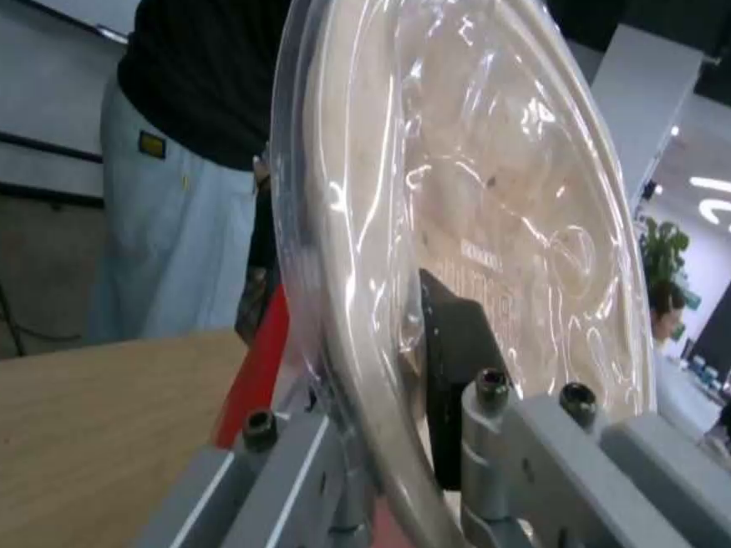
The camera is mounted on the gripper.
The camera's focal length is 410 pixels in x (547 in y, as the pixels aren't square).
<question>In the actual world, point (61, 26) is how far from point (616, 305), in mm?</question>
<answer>2637</answer>
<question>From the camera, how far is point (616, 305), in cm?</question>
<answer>21.0</answer>
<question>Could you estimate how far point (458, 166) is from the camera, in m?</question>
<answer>0.197</answer>
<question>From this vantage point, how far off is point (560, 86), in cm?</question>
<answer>21.0</answer>
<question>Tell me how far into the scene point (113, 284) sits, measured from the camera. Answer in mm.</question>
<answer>801</answer>
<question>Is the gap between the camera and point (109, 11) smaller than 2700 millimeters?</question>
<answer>yes</answer>
